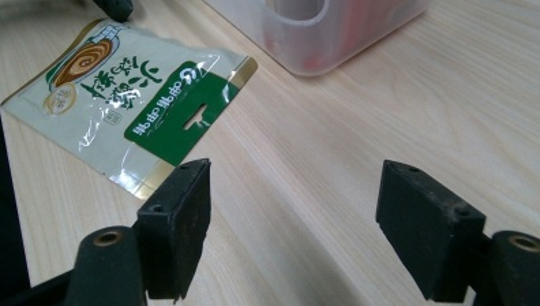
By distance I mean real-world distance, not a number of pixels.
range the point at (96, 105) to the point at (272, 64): 13.4 centimeters
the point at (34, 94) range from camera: 24.2 centimeters
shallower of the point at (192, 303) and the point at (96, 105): The point at (192, 303)
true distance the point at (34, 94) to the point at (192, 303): 22.4 centimeters
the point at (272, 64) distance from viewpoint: 22.5 centimeters
